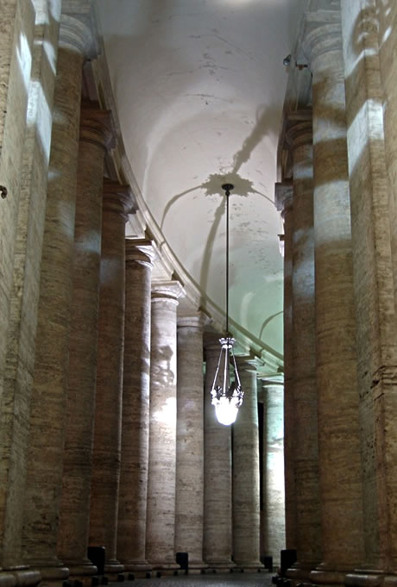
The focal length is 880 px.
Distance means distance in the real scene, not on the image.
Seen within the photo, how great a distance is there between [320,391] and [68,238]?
361 centimetres

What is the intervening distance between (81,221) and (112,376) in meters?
3.64

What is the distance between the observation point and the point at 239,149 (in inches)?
836

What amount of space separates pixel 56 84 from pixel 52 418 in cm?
445

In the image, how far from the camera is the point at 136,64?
55.5 ft

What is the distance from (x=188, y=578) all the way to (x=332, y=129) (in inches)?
453

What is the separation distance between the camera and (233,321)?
2891 centimetres

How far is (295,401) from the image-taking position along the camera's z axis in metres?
13.8

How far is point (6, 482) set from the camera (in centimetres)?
712

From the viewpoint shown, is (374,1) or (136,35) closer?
(374,1)

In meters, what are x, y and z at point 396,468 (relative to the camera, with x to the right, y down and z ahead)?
(1.57, 1.39, 6.96)

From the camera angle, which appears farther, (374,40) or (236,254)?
(236,254)

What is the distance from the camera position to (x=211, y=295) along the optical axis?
27.1 metres

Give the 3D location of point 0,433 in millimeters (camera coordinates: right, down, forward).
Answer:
(-1607, 1134, 7121)

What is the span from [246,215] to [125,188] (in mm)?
8129

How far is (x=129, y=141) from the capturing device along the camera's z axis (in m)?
18.8

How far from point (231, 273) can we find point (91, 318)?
15.3 metres

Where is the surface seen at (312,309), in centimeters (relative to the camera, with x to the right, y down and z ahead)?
(182, 26, 1395)

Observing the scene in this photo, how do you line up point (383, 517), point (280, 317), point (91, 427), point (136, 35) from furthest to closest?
point (280, 317) > point (136, 35) > point (91, 427) > point (383, 517)

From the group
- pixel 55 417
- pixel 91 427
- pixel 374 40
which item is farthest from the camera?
pixel 91 427

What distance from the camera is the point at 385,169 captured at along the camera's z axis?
308 inches

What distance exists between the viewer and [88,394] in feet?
42.3

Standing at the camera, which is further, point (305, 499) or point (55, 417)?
point (305, 499)
